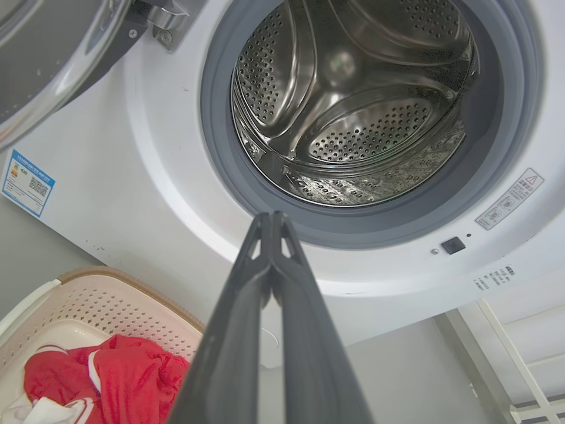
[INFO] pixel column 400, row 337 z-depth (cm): 116.1
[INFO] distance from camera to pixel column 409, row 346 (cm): 118.1
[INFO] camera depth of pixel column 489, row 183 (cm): 32.7
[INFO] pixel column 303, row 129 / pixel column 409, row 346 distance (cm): 98.6
